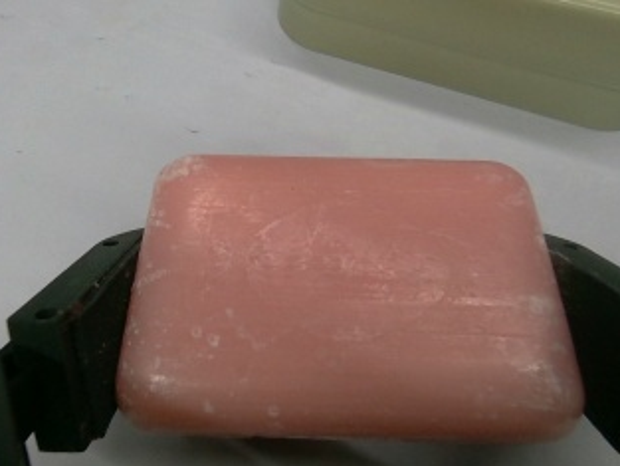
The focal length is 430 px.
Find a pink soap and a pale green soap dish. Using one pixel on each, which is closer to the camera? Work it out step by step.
Pink soap: pixel (345, 312), depth ≈ 6.5 cm
Pale green soap dish: pixel (585, 62), depth ≈ 11.2 cm
Depths: 6.5 < 11.2
Closer to the camera: pink soap
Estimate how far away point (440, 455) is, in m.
0.088
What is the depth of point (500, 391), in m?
0.060
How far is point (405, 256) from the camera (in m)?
0.069
